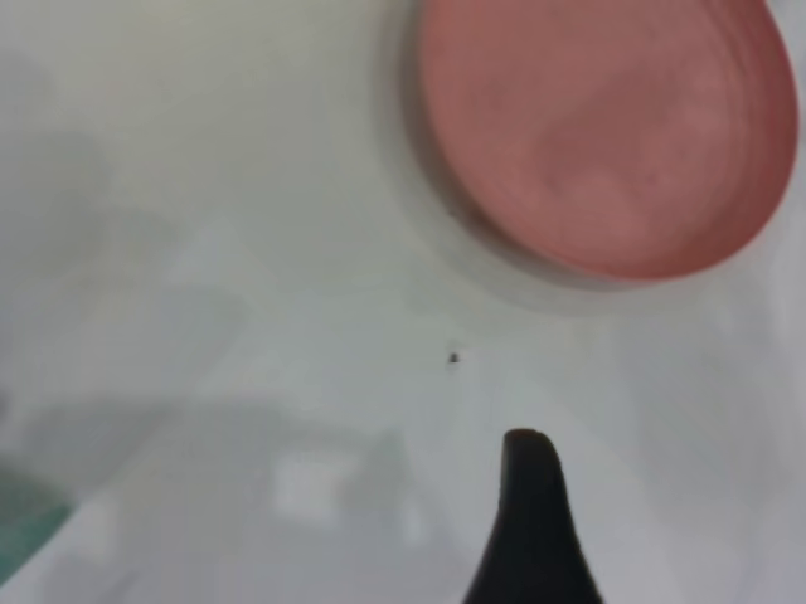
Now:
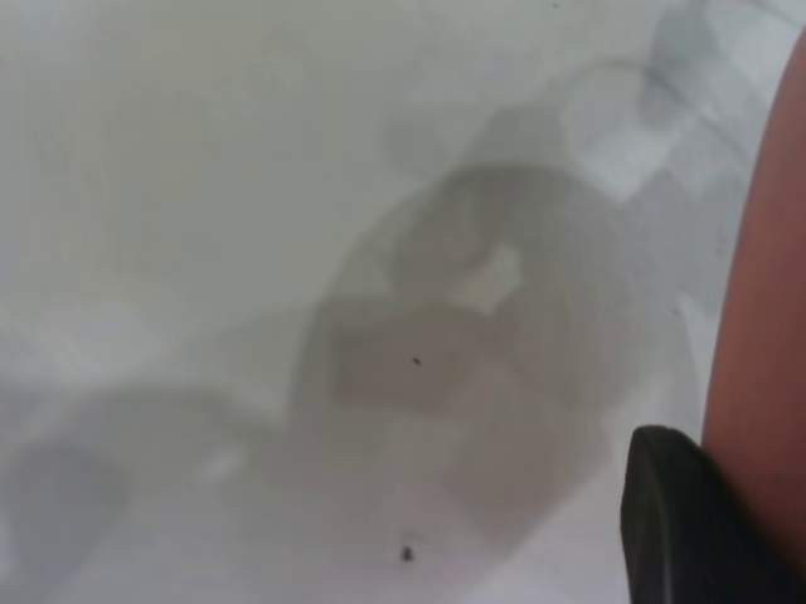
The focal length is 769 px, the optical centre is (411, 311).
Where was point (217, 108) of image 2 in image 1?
[291, 36]
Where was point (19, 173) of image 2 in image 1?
[158, 100]
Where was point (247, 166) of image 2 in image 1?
[318, 79]
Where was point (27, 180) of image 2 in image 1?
[164, 105]
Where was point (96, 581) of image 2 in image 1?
[249, 384]
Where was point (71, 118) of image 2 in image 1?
[187, 56]
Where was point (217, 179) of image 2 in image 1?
[297, 91]
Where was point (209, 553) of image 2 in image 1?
[325, 363]
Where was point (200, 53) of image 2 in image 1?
out of view
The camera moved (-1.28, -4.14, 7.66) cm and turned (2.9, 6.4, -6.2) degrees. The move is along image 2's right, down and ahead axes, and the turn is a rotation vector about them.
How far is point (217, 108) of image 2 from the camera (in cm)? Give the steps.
In image 1: (291, 36)
Lens distortion: small
With the camera's turn undone = (291, 36) rotated by (-2.9, -6.4, 6.2) degrees = (233, 58)
Shift in y = 58 - 108 = -50 px
Pixels from centre = 58 - 311 = -253 px
Depth = (focal length * move down - pixels from centre * move ahead) / shift = (769 * (-4.14) - (-253) * 7.66) / (-50) = (-3183.66 - (-1937.98)) / (-50) = -1245.68 / (-50) = 24.9 cm
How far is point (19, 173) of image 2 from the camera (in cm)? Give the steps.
In image 1: (158, 100)
Lens distortion: small
With the camera's turn undone = (158, 100) rotated by (-2.9, -6.4, 6.2) degrees = (87, 102)
Shift in y = 102 - 173 = -71 px
Pixels from centre = 102 - 311 = -209 px
Depth = (focal length * move down - pixels from centre * move ahead) / shift = (769 * (-4.14) - (-209) * 7.66) / (-71) = (-3183.66 - (-1600.94)) / (-71) = -1582.72 / (-71) = 22.3 cm
